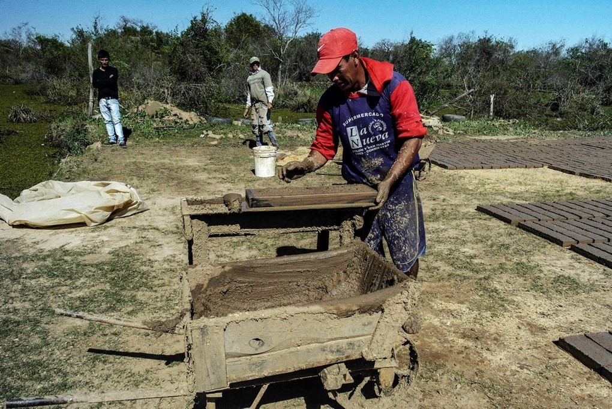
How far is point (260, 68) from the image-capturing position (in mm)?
9672

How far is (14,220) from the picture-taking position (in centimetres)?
534

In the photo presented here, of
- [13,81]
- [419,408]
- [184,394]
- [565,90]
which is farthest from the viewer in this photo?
[13,81]

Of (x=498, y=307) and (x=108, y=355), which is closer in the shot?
(x=108, y=355)

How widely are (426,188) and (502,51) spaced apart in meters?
23.7

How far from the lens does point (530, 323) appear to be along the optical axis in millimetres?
3635

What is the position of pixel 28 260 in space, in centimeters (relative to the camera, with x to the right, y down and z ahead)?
(-271, 54, 458)

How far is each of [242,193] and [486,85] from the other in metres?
13.2

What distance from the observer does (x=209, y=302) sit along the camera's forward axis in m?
2.70

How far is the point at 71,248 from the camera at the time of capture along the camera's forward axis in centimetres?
489

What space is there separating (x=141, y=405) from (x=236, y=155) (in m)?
7.35

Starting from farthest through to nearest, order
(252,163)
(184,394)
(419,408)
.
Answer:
(252,163) > (419,408) > (184,394)

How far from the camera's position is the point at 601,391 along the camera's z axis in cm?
285

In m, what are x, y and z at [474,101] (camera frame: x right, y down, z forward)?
(6.32, -3.86, 17.55)

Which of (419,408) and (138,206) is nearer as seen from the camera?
(419,408)

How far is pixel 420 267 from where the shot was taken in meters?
4.56

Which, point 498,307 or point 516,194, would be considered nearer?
point 498,307

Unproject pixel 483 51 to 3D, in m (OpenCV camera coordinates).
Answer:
(10.11, -8.73, 26.73)

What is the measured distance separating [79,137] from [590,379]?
10.3 meters

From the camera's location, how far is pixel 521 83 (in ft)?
64.4

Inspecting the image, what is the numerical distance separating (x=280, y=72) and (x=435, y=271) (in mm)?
17365

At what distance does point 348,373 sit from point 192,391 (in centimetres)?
73

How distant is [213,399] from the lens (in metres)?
2.19
